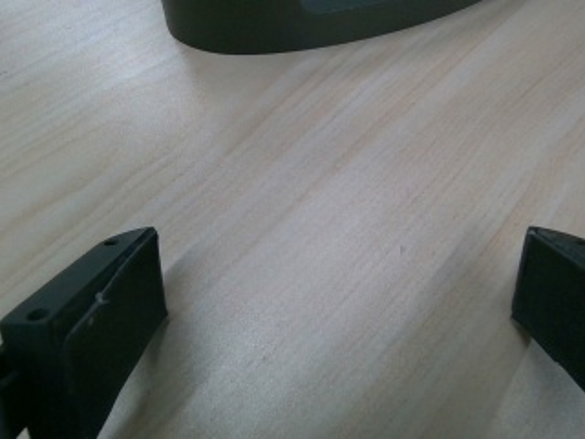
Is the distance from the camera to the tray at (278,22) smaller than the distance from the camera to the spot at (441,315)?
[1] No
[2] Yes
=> [1]
